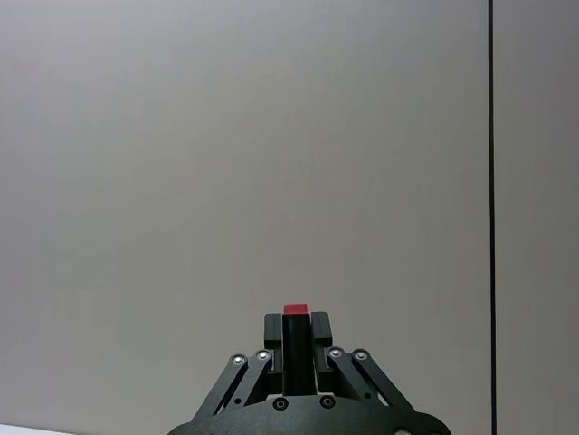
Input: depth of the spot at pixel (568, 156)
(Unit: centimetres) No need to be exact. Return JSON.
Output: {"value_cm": 33}
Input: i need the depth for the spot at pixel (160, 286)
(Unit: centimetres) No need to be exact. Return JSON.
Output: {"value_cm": 42}
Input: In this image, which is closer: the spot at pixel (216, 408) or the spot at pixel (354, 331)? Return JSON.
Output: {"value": "spot at pixel (216, 408)"}
